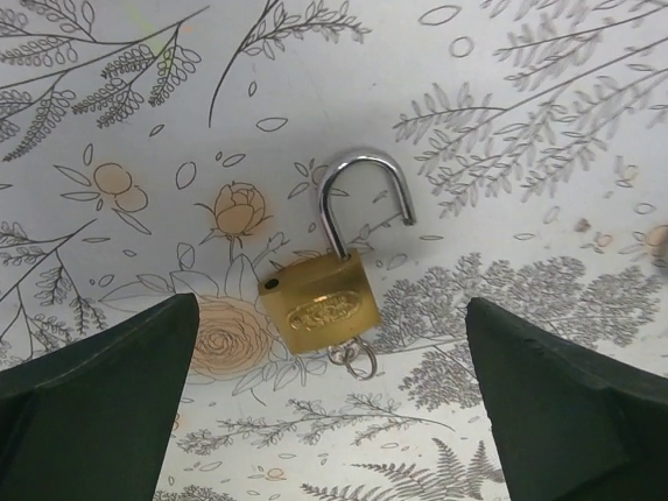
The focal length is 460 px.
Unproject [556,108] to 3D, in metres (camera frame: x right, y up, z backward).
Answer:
(0.072, 0.045, -0.146)

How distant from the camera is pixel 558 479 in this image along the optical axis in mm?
88

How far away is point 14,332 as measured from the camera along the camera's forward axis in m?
0.160

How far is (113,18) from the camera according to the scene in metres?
0.115

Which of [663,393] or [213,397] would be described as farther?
[213,397]

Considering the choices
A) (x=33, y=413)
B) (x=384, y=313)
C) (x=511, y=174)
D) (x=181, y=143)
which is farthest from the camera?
(x=384, y=313)

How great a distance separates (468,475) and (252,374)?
0.488 feet

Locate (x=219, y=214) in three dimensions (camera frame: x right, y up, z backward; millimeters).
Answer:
(-37, 11, -148)

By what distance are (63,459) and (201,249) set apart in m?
0.084

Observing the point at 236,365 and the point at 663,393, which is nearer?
the point at 663,393

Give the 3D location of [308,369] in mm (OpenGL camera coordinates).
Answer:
(-11, -50, -191)

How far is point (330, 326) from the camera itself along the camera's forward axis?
163 mm

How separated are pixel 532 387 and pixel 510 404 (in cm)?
1.5

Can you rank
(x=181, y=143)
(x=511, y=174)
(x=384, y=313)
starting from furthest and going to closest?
(x=384, y=313)
(x=511, y=174)
(x=181, y=143)

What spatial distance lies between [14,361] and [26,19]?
0.120 m

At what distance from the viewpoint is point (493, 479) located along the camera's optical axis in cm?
26.2

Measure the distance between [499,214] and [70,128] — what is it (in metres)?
0.140

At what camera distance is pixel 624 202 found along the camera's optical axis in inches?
6.68

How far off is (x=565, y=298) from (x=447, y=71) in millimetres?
113

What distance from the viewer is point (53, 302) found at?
15.6 centimetres

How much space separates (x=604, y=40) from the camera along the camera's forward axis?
0.136 metres

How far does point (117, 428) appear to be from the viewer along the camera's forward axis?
0.318 ft

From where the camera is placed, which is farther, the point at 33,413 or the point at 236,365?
the point at 236,365
